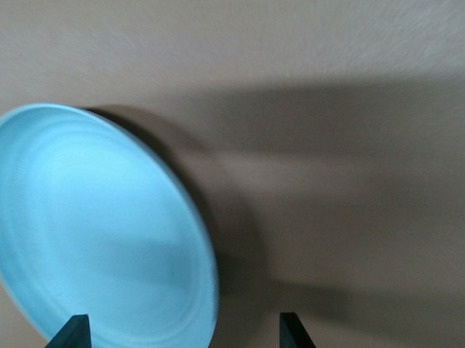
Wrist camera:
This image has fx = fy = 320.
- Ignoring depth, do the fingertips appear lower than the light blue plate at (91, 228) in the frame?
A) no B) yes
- B
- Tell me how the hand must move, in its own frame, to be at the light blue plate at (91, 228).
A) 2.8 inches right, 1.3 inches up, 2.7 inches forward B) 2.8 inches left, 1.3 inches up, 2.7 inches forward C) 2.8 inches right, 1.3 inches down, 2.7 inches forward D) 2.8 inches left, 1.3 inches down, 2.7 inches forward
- B
